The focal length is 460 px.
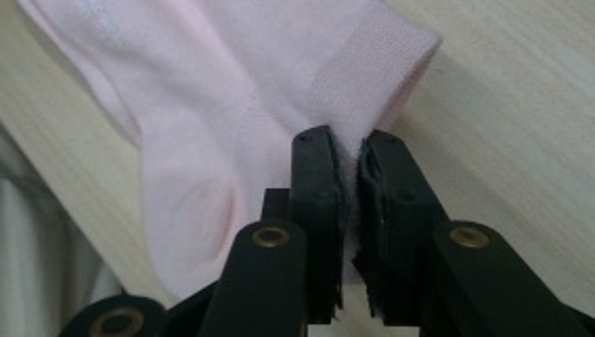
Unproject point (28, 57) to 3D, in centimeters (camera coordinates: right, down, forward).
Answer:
(-10.0, -4.1, 16.7)

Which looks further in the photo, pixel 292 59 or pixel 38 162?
pixel 38 162

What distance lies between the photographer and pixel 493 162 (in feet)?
0.42

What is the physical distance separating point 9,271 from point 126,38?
0.13 metres

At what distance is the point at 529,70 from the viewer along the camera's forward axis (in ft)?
0.42

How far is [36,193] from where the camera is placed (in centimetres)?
21.4

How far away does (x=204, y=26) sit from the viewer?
0.375 feet

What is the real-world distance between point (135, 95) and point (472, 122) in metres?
0.09

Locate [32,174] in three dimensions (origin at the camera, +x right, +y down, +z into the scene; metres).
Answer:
(-0.132, 0.003, 0.229)

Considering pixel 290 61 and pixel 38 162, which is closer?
pixel 290 61

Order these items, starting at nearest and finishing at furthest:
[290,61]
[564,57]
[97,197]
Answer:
[290,61]
[564,57]
[97,197]

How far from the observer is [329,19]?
0.352 feet

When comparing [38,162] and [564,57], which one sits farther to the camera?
[38,162]

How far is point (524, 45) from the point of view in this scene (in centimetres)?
13.0

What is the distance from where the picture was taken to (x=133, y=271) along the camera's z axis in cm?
14.8

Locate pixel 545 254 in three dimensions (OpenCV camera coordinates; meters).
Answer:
(0.067, 0.023, 0.123)

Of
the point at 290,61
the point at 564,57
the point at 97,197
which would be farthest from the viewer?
the point at 97,197

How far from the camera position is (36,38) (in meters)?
0.17

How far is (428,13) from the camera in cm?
13.7

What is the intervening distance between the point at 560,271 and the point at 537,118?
42 millimetres

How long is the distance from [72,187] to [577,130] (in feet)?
0.52

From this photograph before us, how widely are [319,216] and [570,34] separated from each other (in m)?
0.10

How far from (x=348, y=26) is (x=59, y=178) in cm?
11.3
